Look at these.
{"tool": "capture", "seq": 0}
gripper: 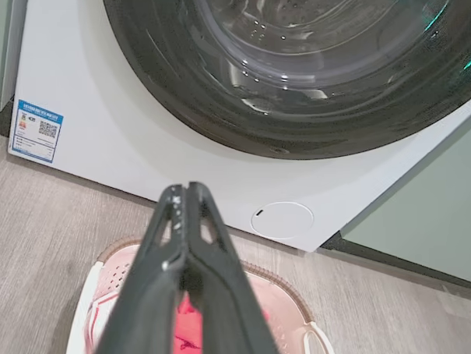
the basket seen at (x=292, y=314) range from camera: 53.8 centimetres
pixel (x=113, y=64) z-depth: 48.7 centimetres
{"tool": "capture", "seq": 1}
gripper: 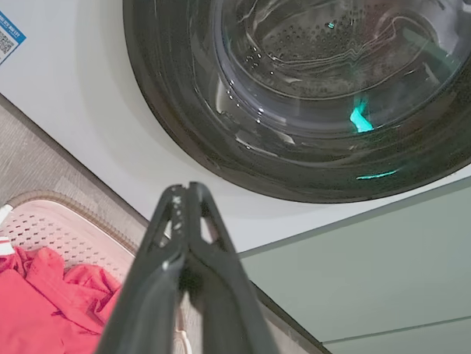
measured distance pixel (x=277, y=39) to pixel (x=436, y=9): 18.2 centimetres
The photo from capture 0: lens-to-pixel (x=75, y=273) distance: 56.7 centimetres
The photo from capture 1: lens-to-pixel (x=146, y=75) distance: 47.1 centimetres
